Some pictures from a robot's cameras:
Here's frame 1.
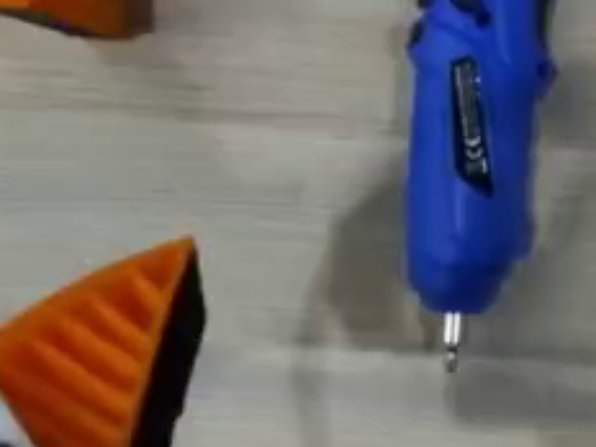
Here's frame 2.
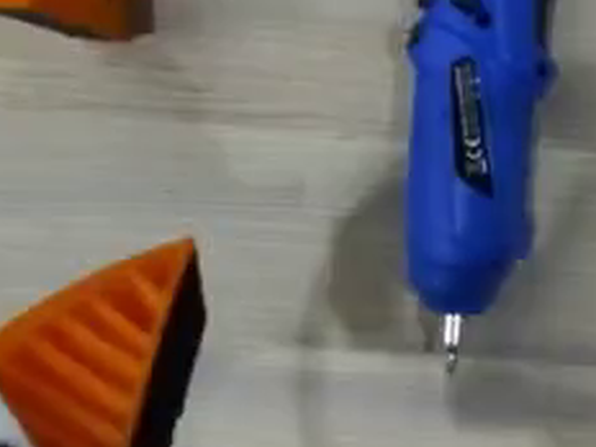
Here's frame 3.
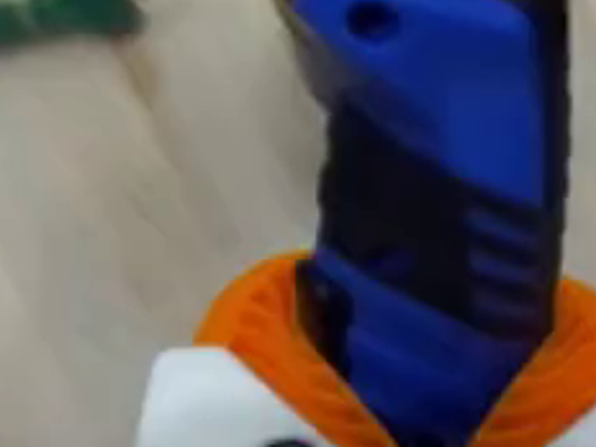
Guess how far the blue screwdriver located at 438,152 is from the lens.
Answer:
~14.7 centimeters
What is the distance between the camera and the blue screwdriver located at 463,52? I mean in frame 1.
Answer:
~33.5 centimeters
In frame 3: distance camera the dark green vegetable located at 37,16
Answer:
~48.2 centimeters
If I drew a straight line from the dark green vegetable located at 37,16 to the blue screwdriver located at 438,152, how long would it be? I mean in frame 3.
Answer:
~37.8 centimeters
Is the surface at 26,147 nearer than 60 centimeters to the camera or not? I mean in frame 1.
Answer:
yes
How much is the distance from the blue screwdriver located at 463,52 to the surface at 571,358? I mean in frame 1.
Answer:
~13.5 centimeters
